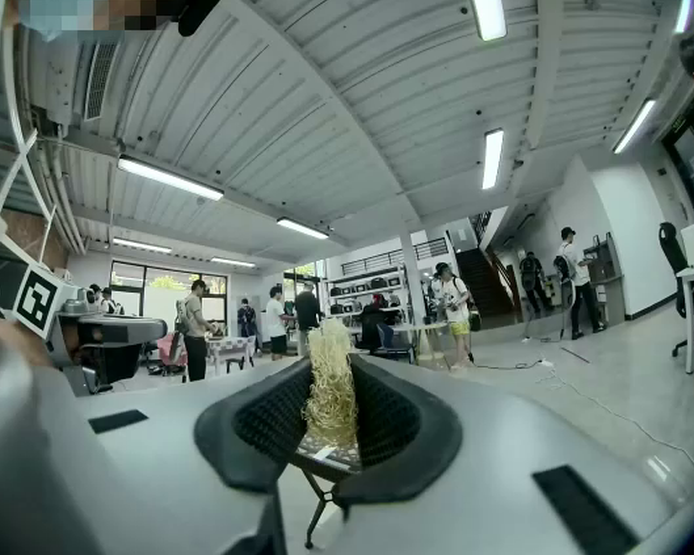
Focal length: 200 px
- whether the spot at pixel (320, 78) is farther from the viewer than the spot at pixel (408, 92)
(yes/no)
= no
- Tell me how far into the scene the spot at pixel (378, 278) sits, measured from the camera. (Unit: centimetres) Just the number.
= 408
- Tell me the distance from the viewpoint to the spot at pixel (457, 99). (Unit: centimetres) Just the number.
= 135
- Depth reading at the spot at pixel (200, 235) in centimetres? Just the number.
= 333
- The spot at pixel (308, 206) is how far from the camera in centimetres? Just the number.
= 310
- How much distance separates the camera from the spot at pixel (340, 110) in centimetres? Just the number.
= 133
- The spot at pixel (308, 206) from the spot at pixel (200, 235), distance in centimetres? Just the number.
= 237
